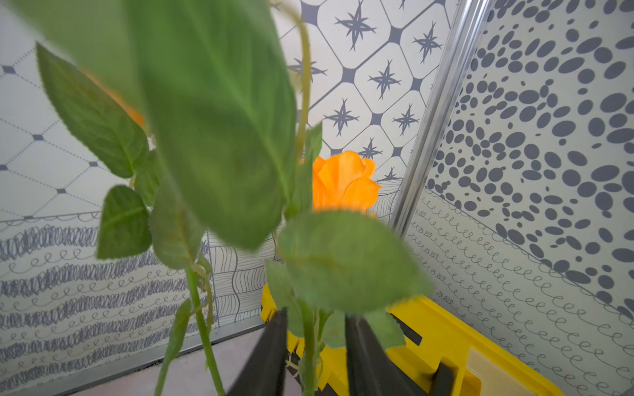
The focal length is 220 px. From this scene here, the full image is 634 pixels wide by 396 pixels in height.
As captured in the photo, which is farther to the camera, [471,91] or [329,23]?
[471,91]

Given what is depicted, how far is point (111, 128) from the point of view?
0.366 feet

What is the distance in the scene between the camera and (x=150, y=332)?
0.38 metres

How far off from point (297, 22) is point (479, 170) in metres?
0.34

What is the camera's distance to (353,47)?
1.008ft

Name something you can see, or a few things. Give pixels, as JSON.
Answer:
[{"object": "orange rose stem", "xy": [310, 343]}]

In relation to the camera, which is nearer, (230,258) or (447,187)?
(230,258)

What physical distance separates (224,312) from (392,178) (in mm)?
417

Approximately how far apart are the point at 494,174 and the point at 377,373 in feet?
1.29

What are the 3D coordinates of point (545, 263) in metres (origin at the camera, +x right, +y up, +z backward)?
(0.310, -0.088, -0.297)

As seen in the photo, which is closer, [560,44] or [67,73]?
[67,73]

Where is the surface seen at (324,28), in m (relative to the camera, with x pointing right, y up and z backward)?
(0.013, 0.195, -0.282)

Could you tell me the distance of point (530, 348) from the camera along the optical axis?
1.053 ft

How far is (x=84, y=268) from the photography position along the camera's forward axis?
29.0cm

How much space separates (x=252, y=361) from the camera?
6.7 centimetres

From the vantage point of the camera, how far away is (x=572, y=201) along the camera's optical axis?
269mm

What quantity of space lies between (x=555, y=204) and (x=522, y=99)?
13.6cm

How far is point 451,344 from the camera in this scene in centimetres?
27.2
